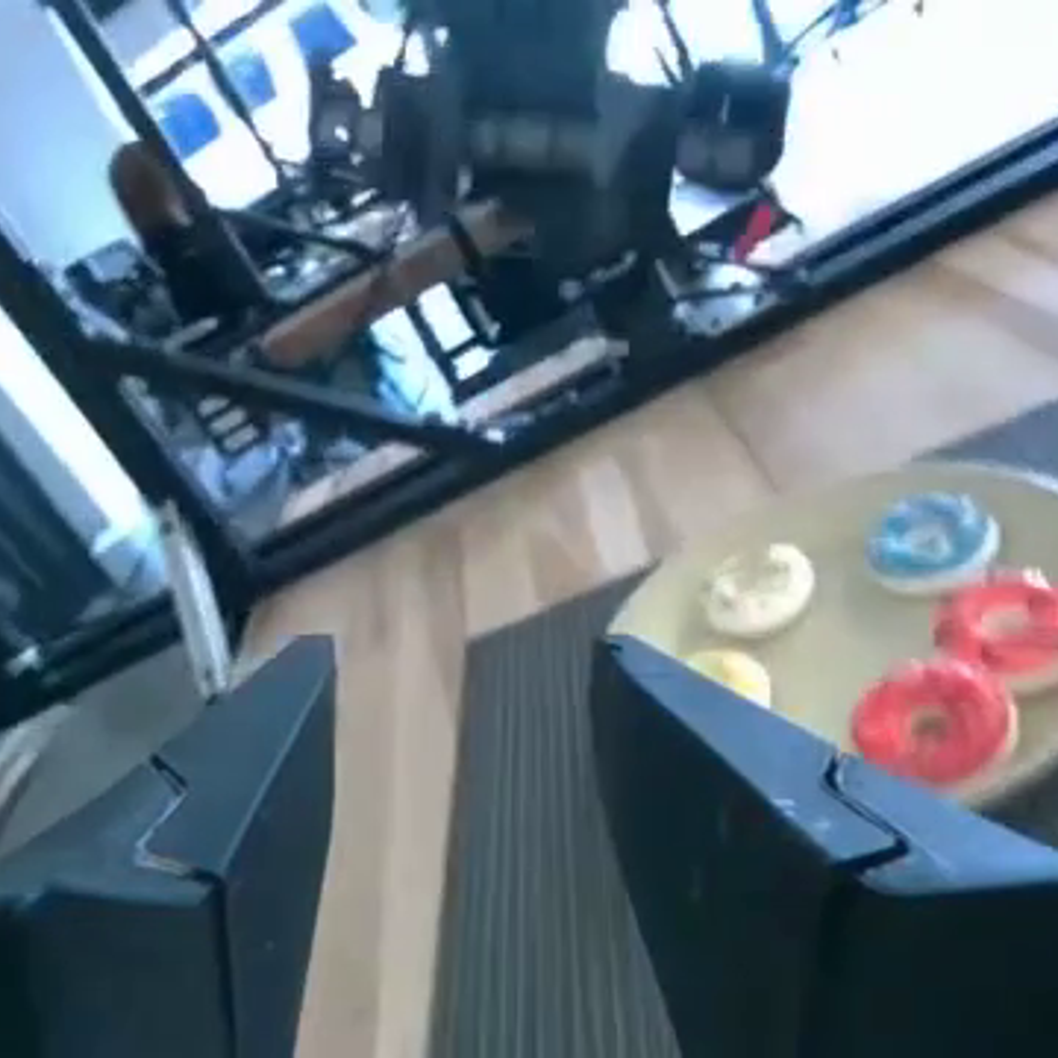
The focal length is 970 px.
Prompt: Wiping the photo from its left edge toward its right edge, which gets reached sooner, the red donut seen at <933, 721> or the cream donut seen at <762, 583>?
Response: The cream donut

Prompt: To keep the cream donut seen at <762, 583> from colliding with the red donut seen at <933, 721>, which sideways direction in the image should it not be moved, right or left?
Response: Right

